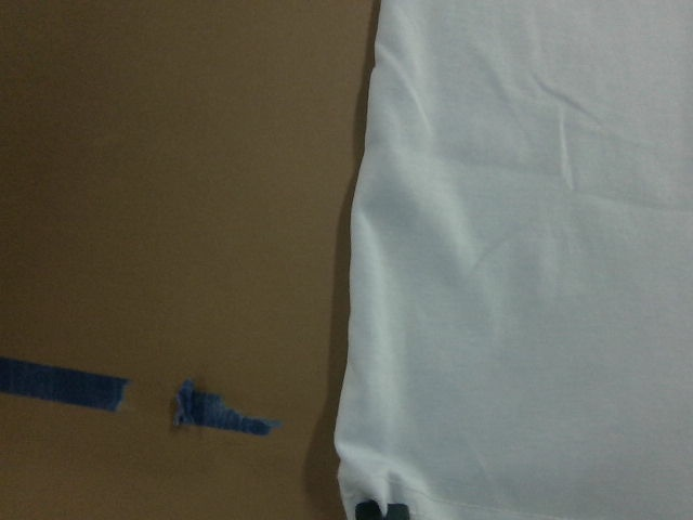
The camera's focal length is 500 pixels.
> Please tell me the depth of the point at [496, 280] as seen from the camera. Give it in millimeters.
Depth: 184mm.
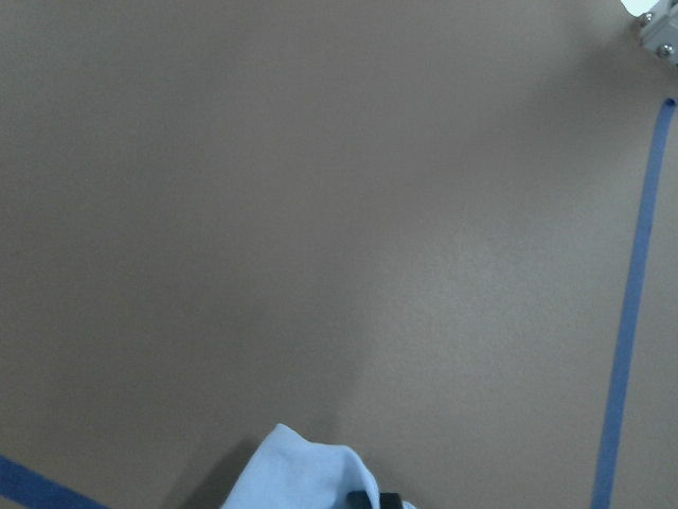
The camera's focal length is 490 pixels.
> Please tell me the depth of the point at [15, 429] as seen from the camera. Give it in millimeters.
Depth: 168mm.
